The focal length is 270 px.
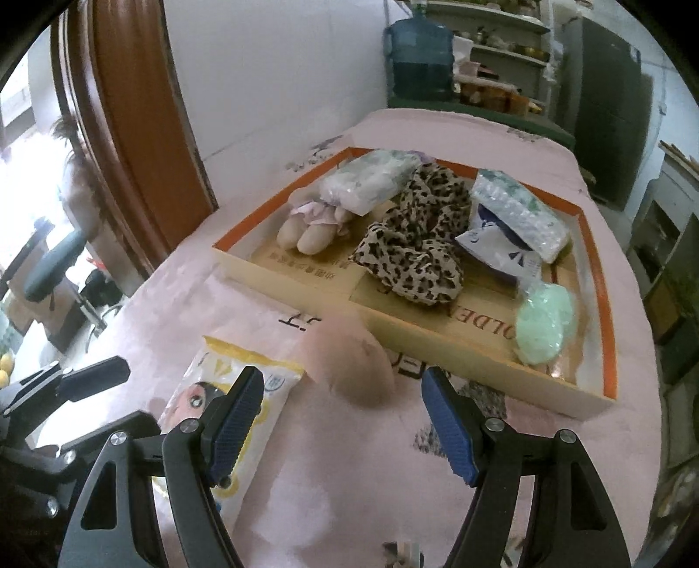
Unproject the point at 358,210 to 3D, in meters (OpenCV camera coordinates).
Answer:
(0.010, -0.064, 0.189)

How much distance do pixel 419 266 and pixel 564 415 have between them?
0.141 m

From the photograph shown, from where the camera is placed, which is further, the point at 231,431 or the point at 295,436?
the point at 295,436

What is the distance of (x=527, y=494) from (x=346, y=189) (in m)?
0.230

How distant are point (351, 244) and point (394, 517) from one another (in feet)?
0.656

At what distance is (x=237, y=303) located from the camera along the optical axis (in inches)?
7.77

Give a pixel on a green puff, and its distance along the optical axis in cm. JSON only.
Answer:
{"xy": [543, 327], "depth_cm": 12.1}

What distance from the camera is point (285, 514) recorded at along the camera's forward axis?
10.3 centimetres

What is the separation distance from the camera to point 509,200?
14.8cm

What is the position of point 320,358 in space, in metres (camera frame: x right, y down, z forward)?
(-0.012, 0.029, 0.130)

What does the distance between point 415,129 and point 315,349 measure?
20.95 inches

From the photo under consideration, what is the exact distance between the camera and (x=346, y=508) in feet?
0.343

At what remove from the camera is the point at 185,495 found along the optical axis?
4.3cm

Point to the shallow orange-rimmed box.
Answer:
(279,273)

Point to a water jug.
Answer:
[419,61]

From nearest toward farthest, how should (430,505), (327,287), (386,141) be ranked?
(430,505)
(327,287)
(386,141)

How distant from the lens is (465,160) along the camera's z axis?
1.158ft

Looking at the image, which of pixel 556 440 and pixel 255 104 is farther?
pixel 255 104

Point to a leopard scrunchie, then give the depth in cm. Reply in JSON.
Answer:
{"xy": [415, 244], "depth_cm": 18.5}

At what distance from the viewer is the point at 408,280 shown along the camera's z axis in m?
0.175

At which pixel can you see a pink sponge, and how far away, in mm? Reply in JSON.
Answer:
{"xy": [349, 362], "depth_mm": 127}

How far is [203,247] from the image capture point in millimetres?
256
